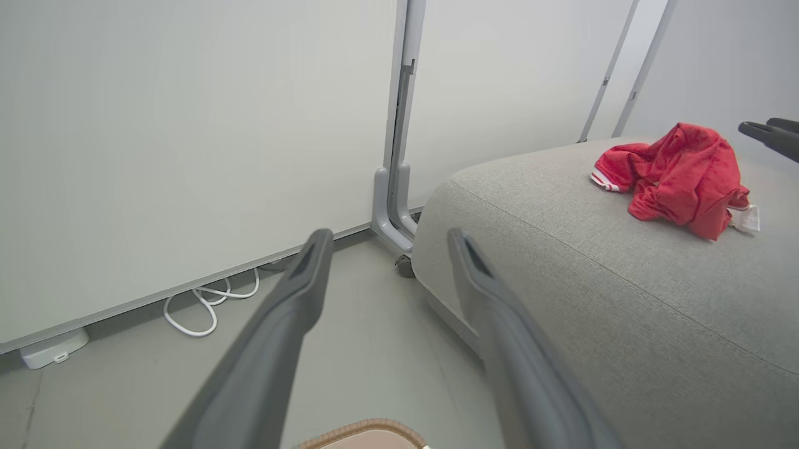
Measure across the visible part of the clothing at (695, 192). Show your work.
True size ≈ 15.3 cm
Edges: (639, 143), (728, 221)
Size in the image = √((728 − 639)² + (221 − 143)²) = 118 px
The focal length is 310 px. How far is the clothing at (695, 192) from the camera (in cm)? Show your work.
Distance from the camera = focal length × true size ÷ size in the image = 310 × 15.3 ÷ 118 = 40.2 cm
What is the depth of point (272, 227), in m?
0.683
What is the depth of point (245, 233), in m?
0.645
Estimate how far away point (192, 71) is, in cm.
46.4
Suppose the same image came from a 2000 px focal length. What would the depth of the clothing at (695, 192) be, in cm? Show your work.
Distance from the camera = focal length × true size ÷ size in the image = 2000 × 15.3 ÷ 118 = 259.3 cm
